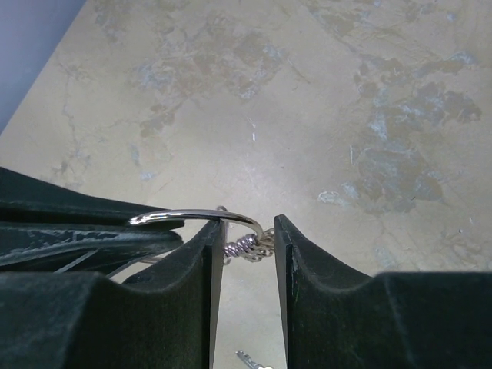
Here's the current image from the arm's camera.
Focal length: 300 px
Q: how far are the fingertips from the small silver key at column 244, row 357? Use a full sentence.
The straight-line distance between the gripper tips and the small silver key at column 244, row 357 is 9.6 inches.
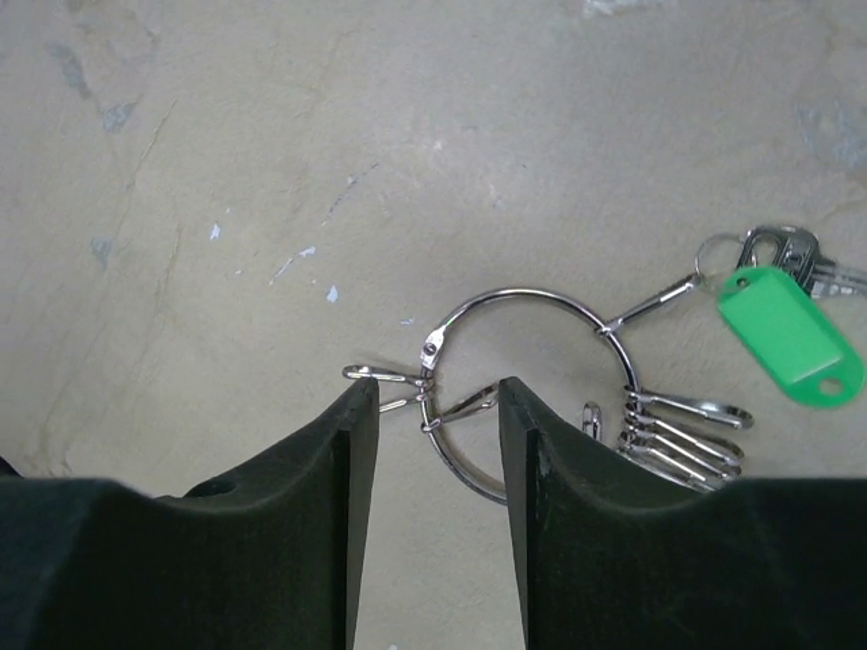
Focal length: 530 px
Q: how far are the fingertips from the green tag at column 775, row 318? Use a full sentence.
The straight-line distance between the gripper tips and the green tag at column 775, row 318 is 4.1 inches.
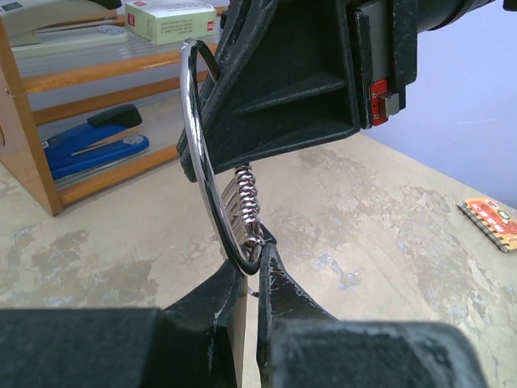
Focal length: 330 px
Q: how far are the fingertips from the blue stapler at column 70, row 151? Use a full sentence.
The straight-line distance between the gripper tips and the blue stapler at column 70, row 151 is 14.6 inches.
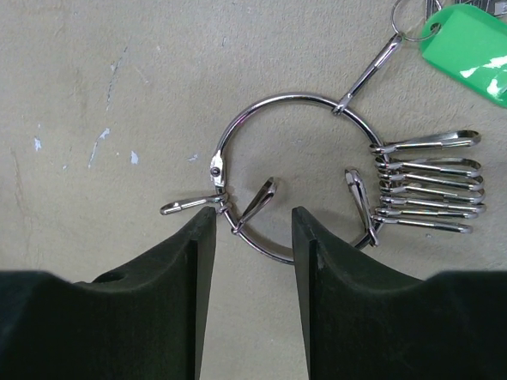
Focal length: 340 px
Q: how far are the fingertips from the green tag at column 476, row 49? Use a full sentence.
The straight-line distance between the gripper tips and the green tag at column 476, row 49 is 4.1 inches.
